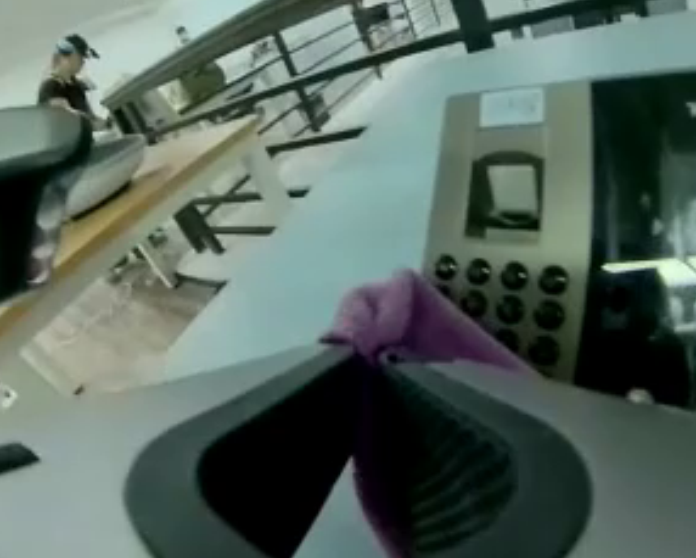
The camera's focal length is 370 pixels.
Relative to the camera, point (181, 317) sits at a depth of 72.2 inches.
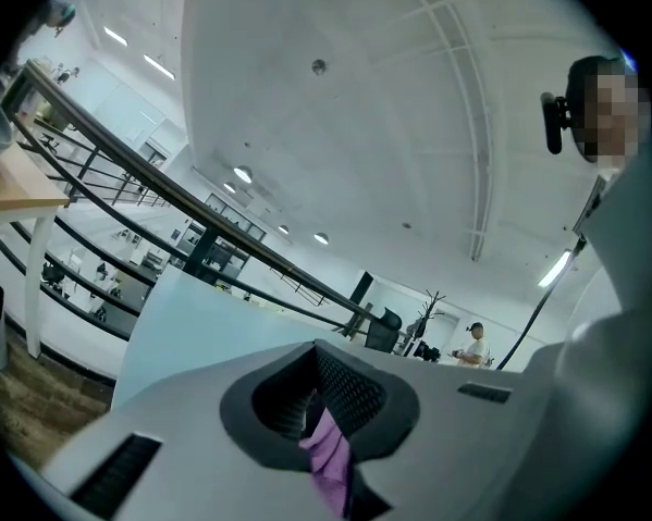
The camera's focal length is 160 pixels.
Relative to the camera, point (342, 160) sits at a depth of 120.1 inches.
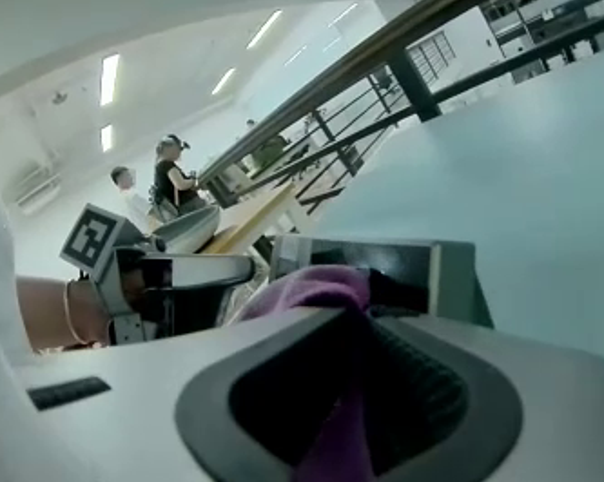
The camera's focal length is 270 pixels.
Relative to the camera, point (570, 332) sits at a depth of 4.3 inches.
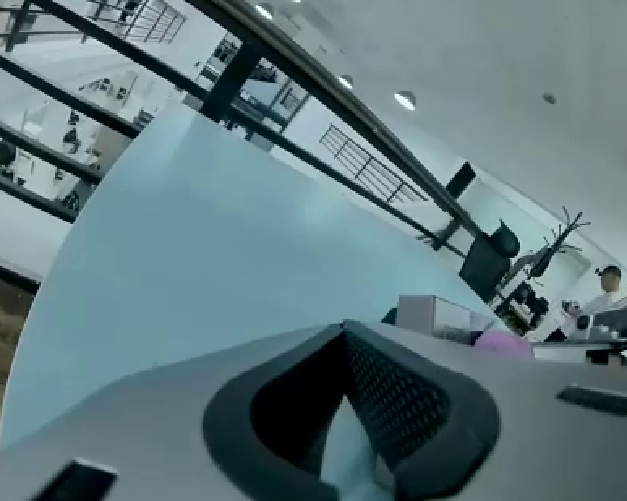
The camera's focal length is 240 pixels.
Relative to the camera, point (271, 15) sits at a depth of 145.0 inches.
